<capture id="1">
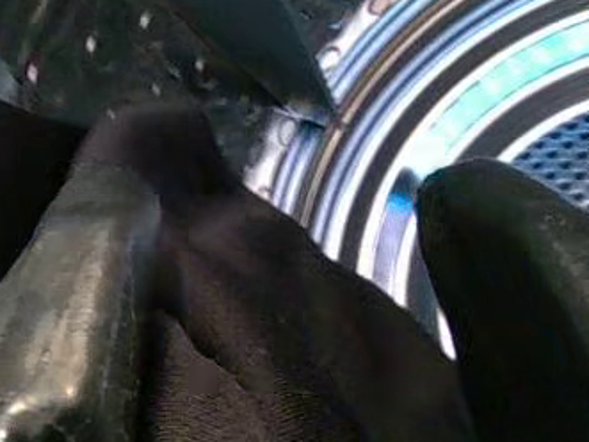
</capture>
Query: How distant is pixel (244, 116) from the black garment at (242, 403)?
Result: 511 mm
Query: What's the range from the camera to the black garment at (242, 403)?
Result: 85 mm
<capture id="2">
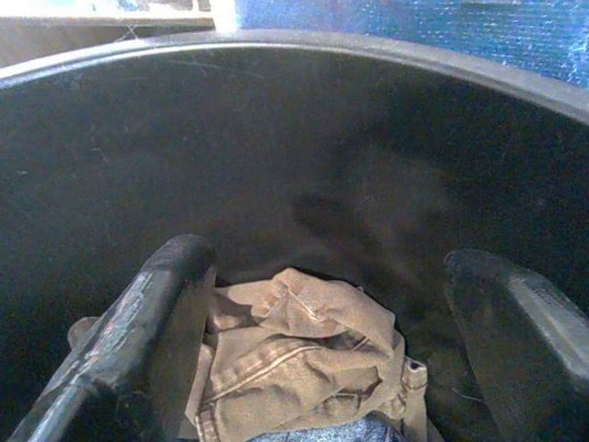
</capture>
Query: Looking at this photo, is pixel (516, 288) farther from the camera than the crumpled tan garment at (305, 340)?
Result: no
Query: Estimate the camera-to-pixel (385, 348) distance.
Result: 207 mm
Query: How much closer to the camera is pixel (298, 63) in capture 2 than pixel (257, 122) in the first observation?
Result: 450 mm
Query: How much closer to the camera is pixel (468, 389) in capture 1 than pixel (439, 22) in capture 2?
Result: 120 mm
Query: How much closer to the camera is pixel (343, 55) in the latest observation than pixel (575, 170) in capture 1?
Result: 434 mm
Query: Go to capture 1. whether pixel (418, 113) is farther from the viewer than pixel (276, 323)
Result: yes
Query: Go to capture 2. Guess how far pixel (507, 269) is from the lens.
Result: 78 mm
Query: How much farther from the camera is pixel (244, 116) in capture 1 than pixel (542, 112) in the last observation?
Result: 482 mm
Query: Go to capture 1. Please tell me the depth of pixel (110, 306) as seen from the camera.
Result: 64 mm
